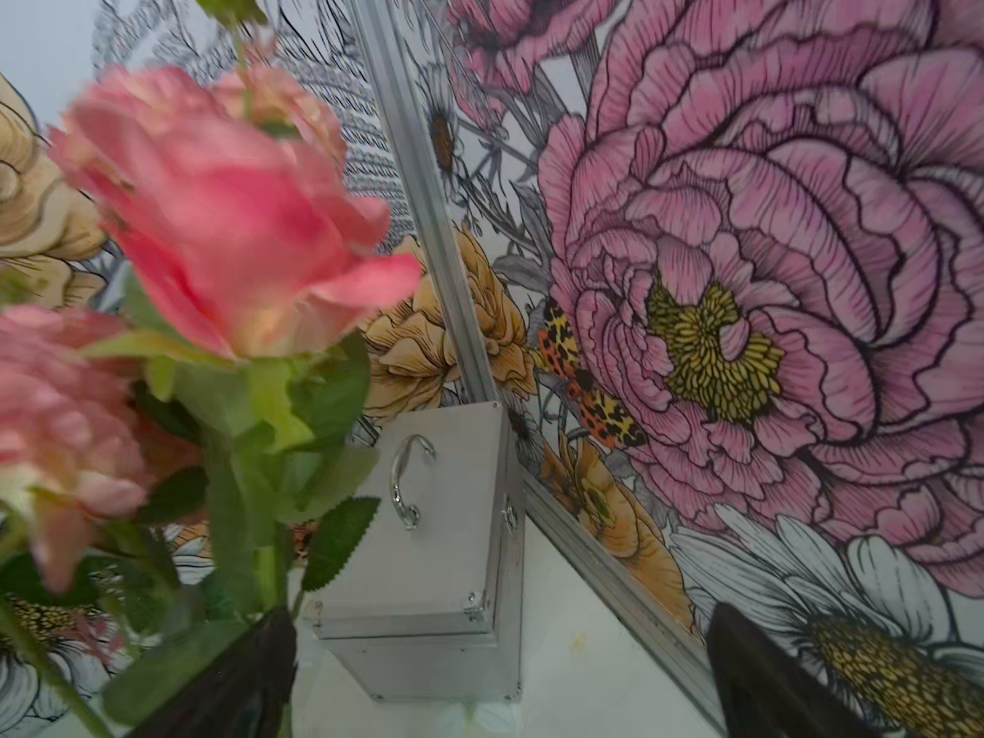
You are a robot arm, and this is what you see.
What about the white box at (417,621), within 0.6m of the jaw tips?
(A) No
(B) Yes
=> (B) Yes
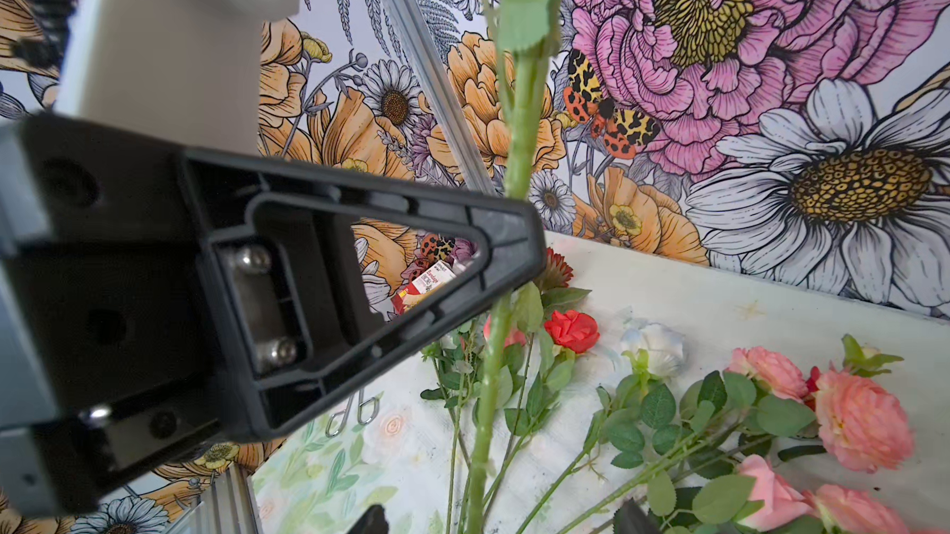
What about the red flower at (571,329), within 0.7m of the jaw tips?
(A) Yes
(B) No
=> (A) Yes
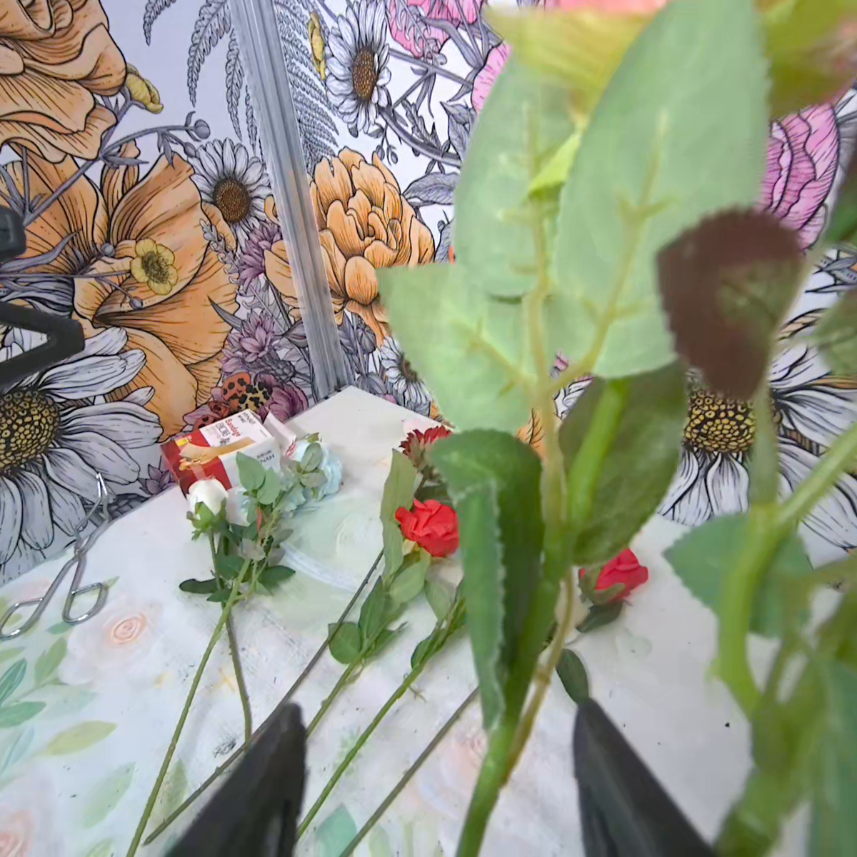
What about the red flower at (427,522), within 0.2m of the jaw tips?
(A) No
(B) Yes
=> (A) No
